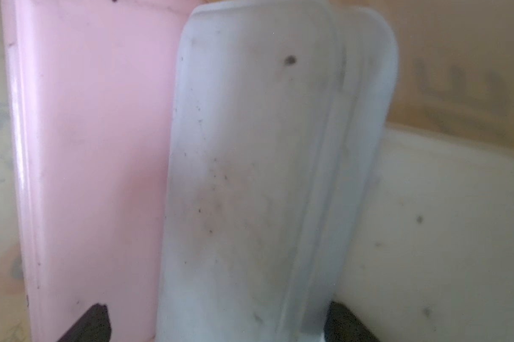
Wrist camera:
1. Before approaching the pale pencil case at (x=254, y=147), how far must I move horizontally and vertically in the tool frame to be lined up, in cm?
1.1 cm to the right; 4.9 cm up.
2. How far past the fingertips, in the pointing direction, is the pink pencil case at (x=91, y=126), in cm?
4.5 cm.
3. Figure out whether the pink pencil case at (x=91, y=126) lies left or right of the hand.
Left.
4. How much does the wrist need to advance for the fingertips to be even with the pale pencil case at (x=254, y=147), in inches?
0.9 in.
